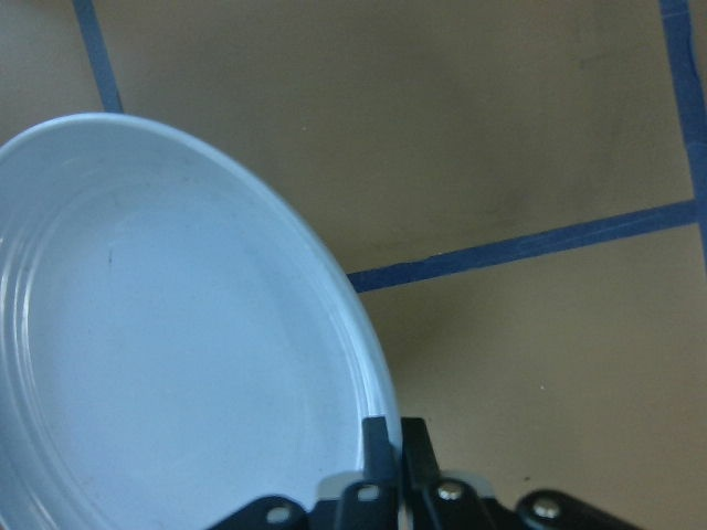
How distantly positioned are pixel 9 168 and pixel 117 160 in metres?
0.038

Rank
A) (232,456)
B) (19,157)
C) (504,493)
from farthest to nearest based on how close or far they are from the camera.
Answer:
(504,493), (232,456), (19,157)

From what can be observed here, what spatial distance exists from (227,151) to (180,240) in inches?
2.84

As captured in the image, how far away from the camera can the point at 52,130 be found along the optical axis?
6.50 inches

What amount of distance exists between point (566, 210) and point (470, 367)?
0.082m

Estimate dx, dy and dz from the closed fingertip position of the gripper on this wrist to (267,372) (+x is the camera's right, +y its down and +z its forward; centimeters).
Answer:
(-4.4, -1.9, 2.6)

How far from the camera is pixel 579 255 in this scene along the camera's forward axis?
22.0 cm

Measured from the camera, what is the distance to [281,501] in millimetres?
107

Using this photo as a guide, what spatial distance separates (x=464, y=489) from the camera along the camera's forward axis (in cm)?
11.3

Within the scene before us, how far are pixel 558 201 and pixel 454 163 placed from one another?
0.153 ft

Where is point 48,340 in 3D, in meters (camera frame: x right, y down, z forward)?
(-0.124, 0.030, 0.206)

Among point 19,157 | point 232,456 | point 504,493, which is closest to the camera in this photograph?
point 19,157

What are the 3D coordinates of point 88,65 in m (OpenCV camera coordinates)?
(-0.128, -0.095, 0.245)

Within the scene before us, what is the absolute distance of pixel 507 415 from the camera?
23.8 cm

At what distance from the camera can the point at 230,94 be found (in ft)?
0.772

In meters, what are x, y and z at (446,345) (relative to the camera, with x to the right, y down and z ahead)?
(0.042, 0.037, 0.237)

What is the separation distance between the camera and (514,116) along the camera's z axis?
0.215 m

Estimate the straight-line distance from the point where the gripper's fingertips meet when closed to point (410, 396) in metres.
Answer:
0.086

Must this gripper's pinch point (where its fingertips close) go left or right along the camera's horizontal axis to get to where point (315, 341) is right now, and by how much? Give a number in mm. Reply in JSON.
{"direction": "left", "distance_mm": 26}

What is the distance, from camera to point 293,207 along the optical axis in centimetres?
23.9

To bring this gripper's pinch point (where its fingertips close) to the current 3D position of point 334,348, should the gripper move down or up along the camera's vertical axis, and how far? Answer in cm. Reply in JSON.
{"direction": "up", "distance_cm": 2.9}

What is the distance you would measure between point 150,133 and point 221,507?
5.55 inches

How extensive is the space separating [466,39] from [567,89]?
46mm

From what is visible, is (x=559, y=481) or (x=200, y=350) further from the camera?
(x=559, y=481)

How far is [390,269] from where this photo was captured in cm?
23.6

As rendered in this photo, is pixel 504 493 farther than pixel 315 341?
Yes

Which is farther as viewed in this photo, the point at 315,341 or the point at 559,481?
the point at 559,481
